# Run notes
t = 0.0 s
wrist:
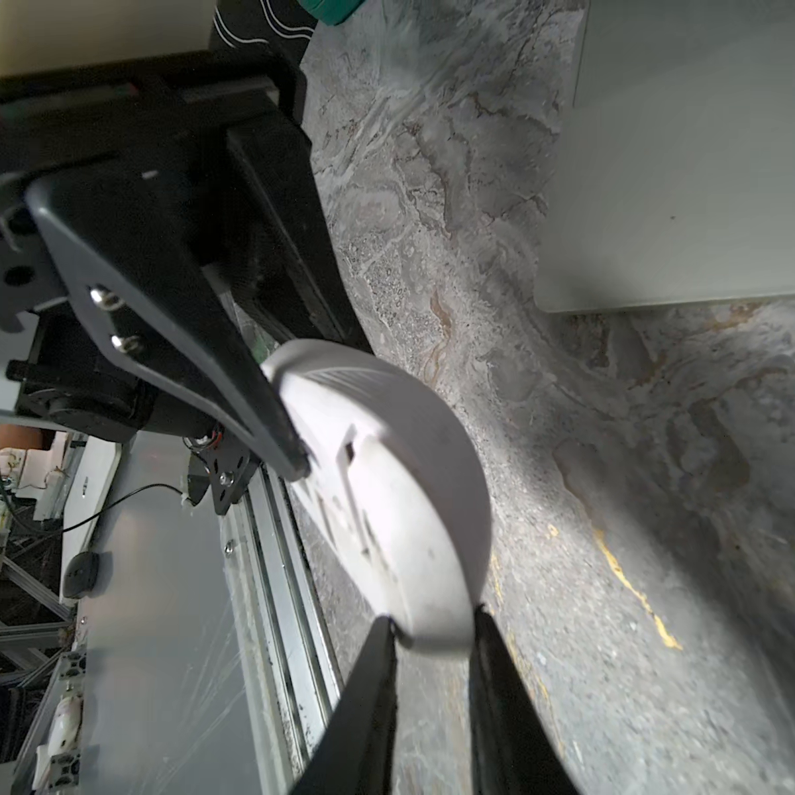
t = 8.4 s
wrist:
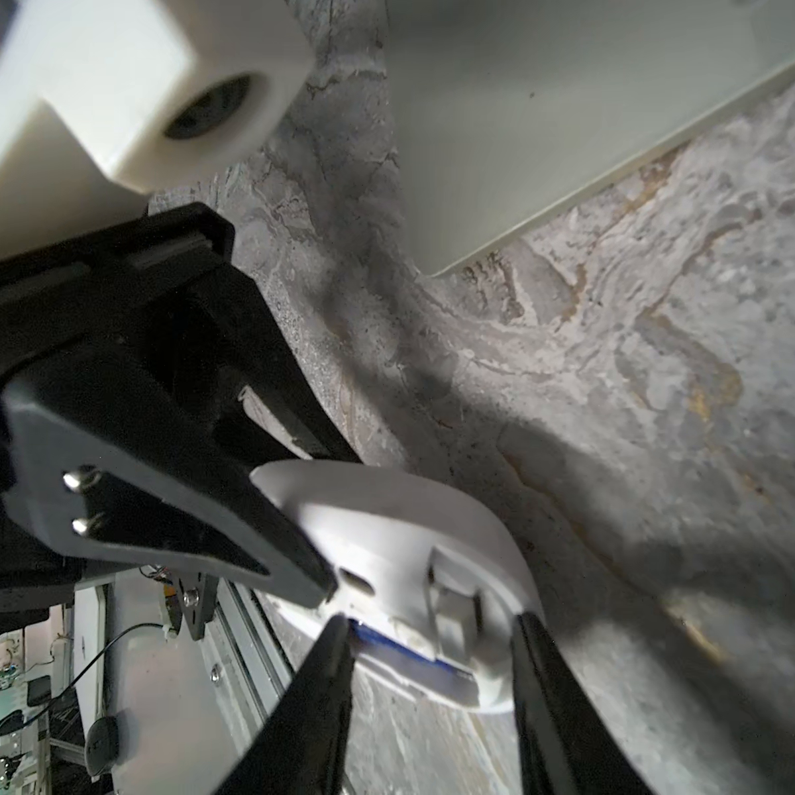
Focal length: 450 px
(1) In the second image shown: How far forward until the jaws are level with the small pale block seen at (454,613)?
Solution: 0.5 cm
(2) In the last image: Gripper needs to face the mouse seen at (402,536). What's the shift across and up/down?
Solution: 0.8 cm left / 1.5 cm up
